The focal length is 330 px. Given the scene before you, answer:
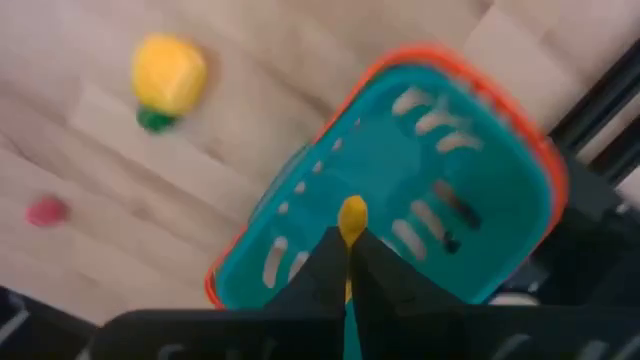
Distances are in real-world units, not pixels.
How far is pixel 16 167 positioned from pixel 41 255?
92mm

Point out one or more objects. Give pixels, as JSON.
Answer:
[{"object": "tub", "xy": [480, 90]}]

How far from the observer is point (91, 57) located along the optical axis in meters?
0.247

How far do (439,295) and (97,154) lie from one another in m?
0.306

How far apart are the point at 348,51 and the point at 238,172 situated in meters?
0.139

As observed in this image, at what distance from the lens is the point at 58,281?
1.073 ft

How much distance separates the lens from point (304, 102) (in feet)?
0.884

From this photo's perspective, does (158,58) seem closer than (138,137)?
Yes

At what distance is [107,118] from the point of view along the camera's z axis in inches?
10.46

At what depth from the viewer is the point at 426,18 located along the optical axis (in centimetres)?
24.9

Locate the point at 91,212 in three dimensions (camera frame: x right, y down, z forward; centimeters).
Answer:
(-21.0, 2.9, 29.8)

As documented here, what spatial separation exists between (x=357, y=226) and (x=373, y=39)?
0.656 feet

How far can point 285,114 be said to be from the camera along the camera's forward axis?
272 millimetres

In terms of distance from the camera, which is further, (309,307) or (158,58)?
(158,58)

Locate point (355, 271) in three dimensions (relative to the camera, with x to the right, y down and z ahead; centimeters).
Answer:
(1.0, 2.3, 8.4)

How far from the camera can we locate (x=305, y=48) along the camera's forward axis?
0.253 m

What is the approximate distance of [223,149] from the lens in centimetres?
28.2

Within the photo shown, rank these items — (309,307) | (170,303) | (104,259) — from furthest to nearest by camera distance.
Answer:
(170,303) > (104,259) > (309,307)
